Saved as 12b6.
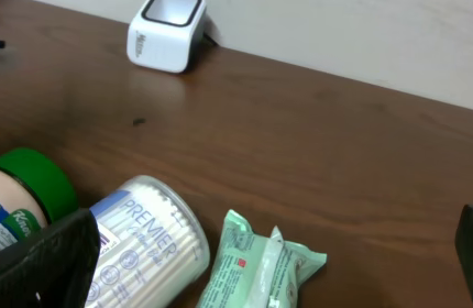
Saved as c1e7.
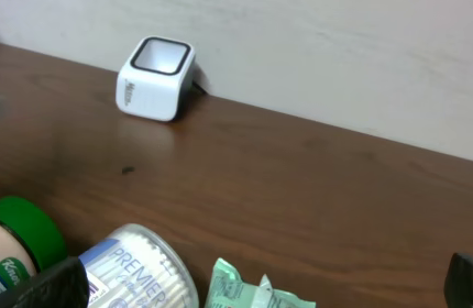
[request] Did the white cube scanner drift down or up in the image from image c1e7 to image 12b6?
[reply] up
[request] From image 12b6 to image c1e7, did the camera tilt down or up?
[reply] up
